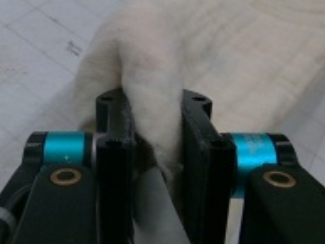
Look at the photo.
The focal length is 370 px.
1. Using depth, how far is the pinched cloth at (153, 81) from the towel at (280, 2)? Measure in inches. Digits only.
5.7
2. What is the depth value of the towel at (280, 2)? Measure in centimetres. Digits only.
21.1
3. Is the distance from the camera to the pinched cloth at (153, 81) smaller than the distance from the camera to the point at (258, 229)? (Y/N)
N
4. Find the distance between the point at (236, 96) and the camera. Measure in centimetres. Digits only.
16.4
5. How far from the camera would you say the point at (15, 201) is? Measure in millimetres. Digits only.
69
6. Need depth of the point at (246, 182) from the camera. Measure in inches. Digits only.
3.0
